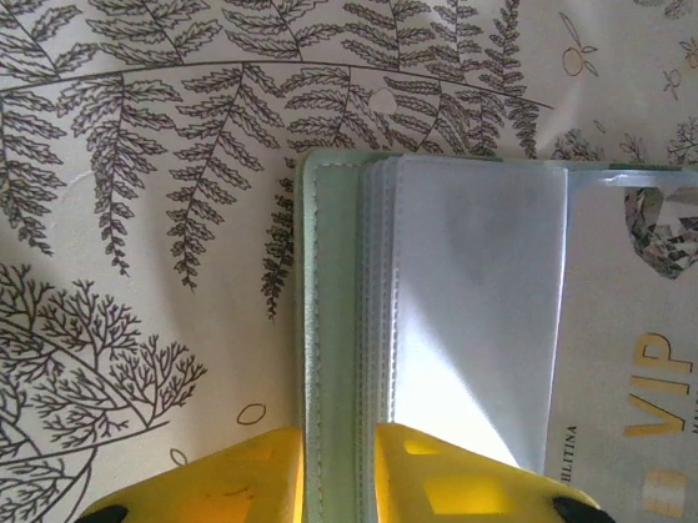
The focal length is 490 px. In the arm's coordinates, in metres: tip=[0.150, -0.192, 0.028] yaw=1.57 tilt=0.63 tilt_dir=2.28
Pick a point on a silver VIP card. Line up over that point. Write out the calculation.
Silver VIP card: pixel (644, 397)
Where the gripper would land: (321, 436)
Gap right in the image ≈ 0.072 m
Gap up in the image ≈ 0.003 m
Image right, in the arm's axes = (cos(yaw), sin(yaw)) = (cos(1.57), sin(1.57)) = (0.001, 1.000)
Image up, in the arm's axes = (-sin(yaw), cos(yaw)) = (-1.000, 0.001)
Move = gap right · image right + gap up · image up = 0.072 · (0.001, 1.000) + 0.003 · (-1.000, 0.001) = (-0.003, 0.072) m
Target = tip + move = (0.150, -0.192) + (-0.003, 0.072) = (0.147, -0.120) m
Distance to move = √((-0.003)² + 0.072²) = 0.072 m
Already lined up (within 0.02 m)? 0.072 ≥ 0.02, so no
